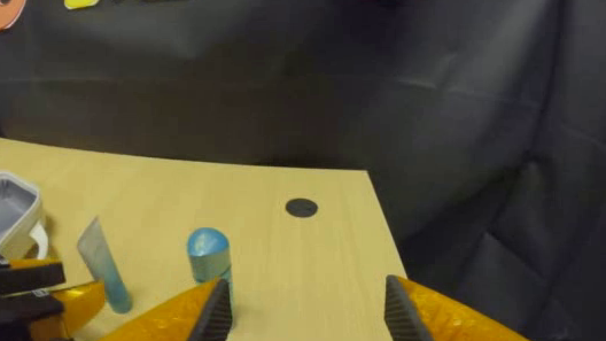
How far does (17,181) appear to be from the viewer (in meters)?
0.518

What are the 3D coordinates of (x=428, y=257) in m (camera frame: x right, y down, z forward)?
(0.354, 0.289, 0.958)

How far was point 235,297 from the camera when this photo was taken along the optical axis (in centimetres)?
43.5

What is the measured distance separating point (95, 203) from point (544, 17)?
1.030 metres

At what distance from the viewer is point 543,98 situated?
71.6 centimetres

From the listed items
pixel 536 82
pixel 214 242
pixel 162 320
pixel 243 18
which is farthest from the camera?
pixel 536 82

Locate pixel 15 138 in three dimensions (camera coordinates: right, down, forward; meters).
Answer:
(-0.787, -0.071, 0.747)

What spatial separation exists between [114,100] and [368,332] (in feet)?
2.201

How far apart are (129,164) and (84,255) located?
1.440ft

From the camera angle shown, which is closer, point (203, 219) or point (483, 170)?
point (203, 219)

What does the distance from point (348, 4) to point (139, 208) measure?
1.797 feet

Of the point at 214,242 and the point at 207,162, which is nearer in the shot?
the point at 214,242

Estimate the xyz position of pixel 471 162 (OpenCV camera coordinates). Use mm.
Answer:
(397, -14, 786)

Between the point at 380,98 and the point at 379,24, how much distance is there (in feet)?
0.542

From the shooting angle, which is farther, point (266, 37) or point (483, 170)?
point (483, 170)

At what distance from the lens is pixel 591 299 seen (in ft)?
1.938

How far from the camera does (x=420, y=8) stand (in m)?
0.587

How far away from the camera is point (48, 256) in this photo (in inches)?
16.98

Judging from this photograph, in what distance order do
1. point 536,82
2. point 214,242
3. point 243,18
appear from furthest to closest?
1. point 536,82
2. point 243,18
3. point 214,242

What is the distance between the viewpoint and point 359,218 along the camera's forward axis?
61.6 centimetres

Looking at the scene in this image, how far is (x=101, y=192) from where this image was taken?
603 millimetres

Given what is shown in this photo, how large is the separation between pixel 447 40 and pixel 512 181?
1.545 ft

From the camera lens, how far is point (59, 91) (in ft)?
2.169
